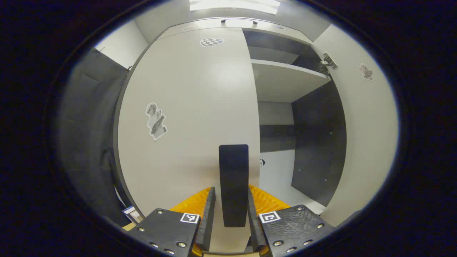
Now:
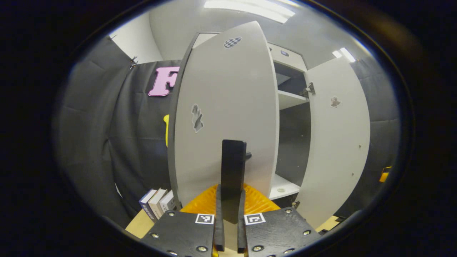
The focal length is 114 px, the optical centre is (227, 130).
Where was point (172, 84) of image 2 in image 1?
hidden
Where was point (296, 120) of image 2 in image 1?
[318, 112]
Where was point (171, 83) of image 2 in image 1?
hidden
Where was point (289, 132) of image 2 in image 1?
[311, 130]
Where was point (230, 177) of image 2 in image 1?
moved
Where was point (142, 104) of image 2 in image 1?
hidden
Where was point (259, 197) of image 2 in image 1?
on the gripper
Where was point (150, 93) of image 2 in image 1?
hidden
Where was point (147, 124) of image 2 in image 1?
hidden
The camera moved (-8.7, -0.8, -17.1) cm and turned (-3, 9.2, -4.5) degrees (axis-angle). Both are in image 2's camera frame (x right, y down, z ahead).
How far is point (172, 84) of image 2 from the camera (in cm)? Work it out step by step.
Match in image 1: hidden, so can't triangulate
Depth ~ 78.0 cm
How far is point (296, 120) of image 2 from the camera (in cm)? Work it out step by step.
Match in image 1: (318, 112)
Lens distortion: too large to triangulate
Depth ~ 49.9 cm
